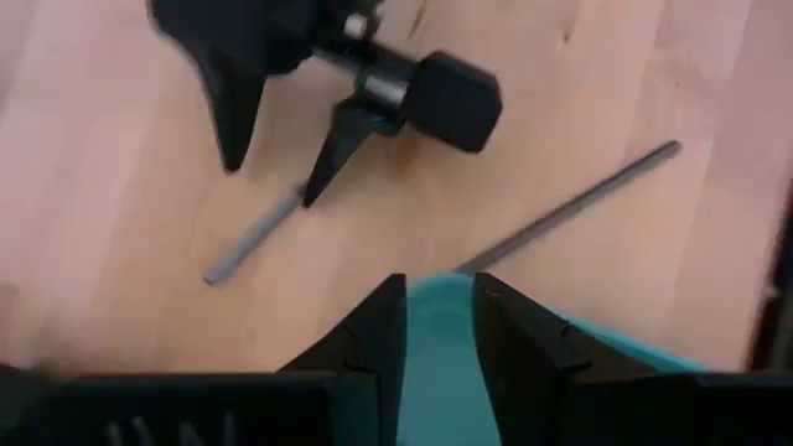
The straight-line distance between the gripper tips and the grey pen near column 224, row 268 is 17.3 centimeters.
